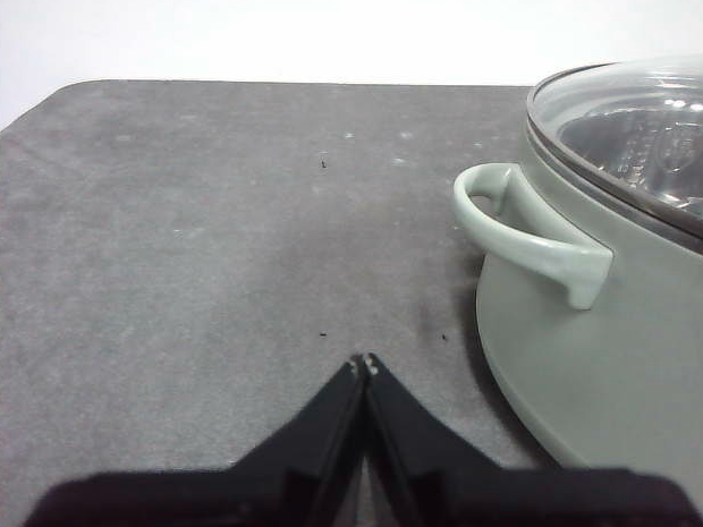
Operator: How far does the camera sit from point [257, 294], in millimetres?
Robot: 343 millimetres.
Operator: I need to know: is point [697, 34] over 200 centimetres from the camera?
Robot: No.
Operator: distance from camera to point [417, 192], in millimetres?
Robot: 470 millimetres.
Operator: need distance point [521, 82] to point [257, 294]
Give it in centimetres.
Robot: 61.5 centimetres.
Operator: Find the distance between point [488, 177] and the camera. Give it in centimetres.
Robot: 21.8 centimetres.
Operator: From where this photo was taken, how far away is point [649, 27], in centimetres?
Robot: 74.2 centimetres.
